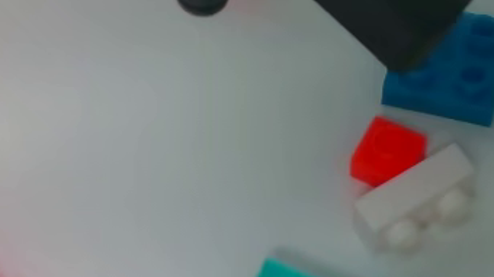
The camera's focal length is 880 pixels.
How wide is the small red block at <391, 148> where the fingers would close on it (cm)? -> 1.5
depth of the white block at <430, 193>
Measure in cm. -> 21.9
